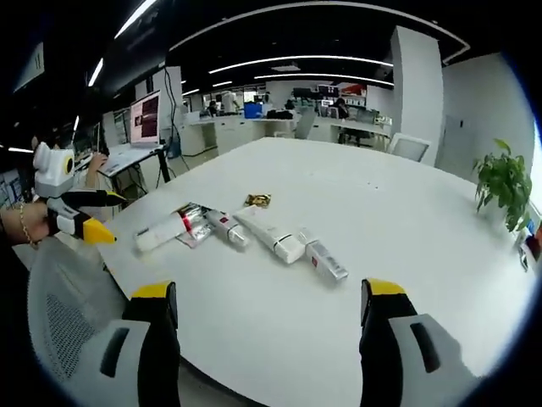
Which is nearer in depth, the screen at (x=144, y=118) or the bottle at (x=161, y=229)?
bottle
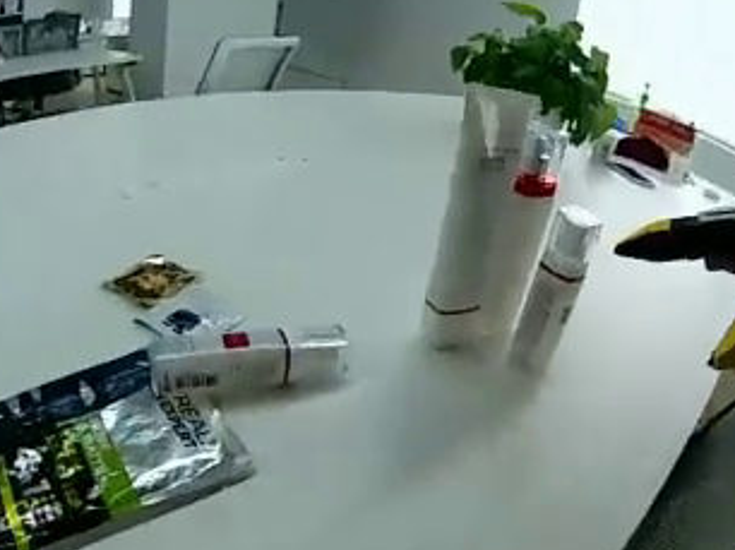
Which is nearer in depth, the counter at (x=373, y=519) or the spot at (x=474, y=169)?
counter at (x=373, y=519)
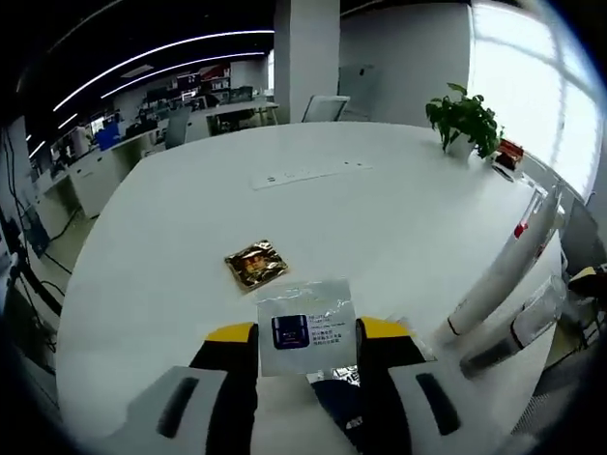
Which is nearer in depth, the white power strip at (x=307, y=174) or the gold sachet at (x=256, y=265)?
gold sachet
